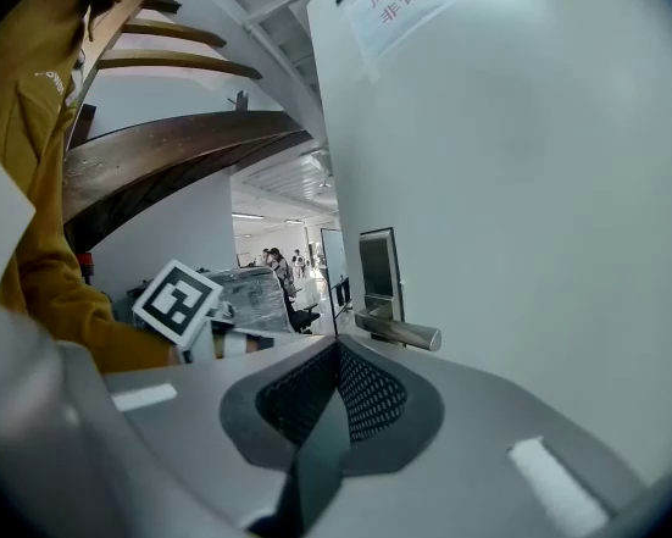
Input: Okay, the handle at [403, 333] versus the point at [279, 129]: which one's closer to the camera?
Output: the handle at [403, 333]
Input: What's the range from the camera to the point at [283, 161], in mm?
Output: roughly 1911 millimetres
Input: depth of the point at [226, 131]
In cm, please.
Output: roughly 68.2 centimetres
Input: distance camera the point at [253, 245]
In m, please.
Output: roughly 3.535 metres
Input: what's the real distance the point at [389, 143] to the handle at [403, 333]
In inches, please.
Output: roughly 10.0 inches
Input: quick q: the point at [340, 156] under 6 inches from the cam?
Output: no
